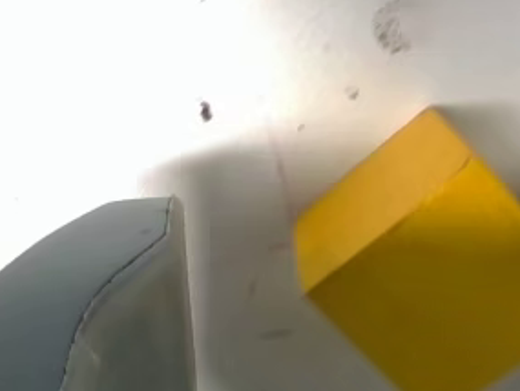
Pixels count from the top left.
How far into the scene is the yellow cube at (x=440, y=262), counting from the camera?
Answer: 13.0 cm, roughly.
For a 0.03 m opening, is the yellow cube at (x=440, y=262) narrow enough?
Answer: no
